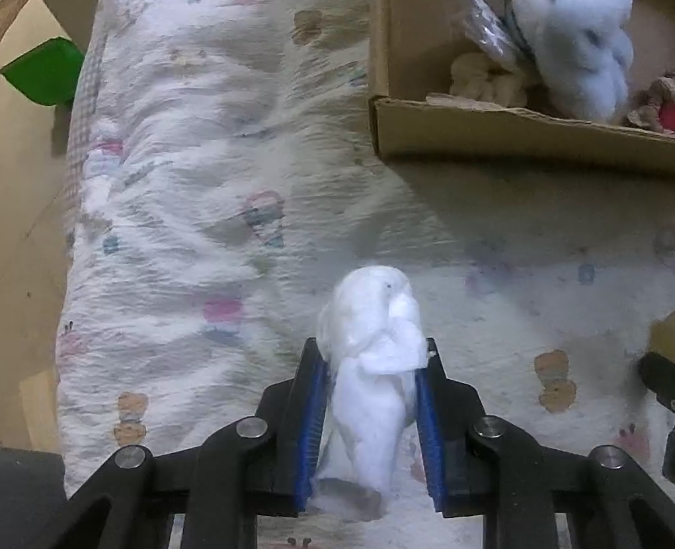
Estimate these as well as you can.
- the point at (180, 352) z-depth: 17.9 centimetres.
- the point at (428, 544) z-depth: 14.0 centimetres.
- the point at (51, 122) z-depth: 90.6 centimetres.
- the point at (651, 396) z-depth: 14.9 centimetres.
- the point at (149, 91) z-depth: 21.4 centimetres.
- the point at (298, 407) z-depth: 8.6 centimetres.
